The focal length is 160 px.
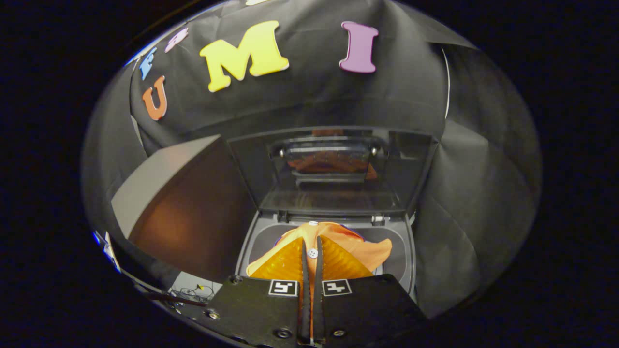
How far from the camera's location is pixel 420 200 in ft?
1.955

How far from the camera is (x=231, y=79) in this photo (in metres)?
0.429

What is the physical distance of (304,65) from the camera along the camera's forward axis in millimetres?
422

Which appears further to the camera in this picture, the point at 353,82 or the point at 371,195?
the point at 353,82

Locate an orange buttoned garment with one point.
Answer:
(338,241)

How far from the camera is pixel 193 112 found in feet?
1.686

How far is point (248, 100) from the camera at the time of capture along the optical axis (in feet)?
1.680

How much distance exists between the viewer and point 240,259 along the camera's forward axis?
26.6 cm

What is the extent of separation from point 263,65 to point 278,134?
44.2cm

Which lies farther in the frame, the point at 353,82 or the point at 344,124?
the point at 344,124

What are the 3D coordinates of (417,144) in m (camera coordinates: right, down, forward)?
(0.177, -0.063, 0.220)

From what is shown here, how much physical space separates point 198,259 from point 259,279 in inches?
11.17

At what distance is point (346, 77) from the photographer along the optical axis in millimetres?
455

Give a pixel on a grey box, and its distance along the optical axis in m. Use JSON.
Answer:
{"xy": [184, 203], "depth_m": 0.205}

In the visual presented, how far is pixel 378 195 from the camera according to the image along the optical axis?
0.299 m

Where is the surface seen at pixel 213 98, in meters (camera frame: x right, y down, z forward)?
(-0.436, -0.385, 0.480)

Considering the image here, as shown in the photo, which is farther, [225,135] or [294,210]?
[225,135]

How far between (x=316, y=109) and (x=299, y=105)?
70mm

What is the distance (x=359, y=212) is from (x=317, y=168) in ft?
0.498
